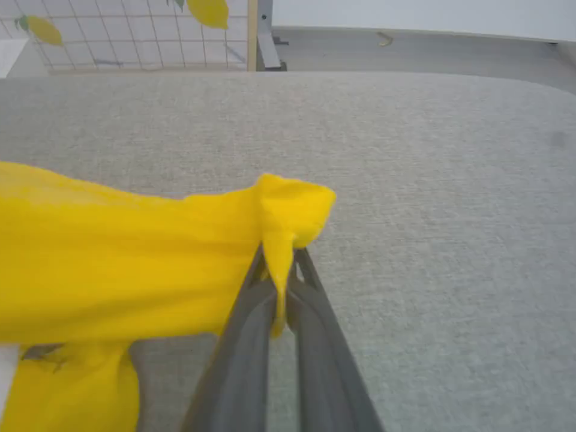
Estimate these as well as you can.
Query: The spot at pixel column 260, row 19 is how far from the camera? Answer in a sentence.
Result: The distance between the lens and the spot at pixel column 260, row 19 is 77.4cm.
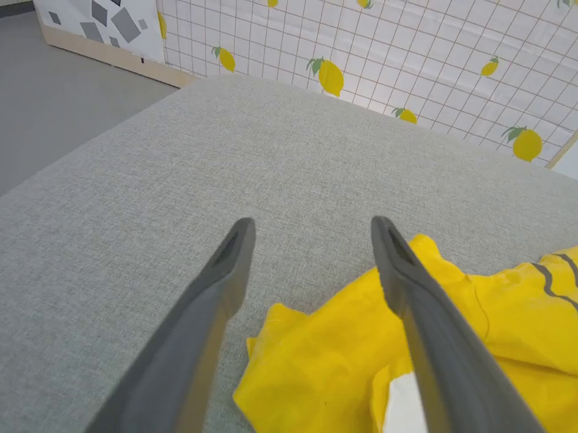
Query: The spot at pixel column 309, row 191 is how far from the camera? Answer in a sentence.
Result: The distance between the lens and the spot at pixel column 309, row 191 is 24.4cm.
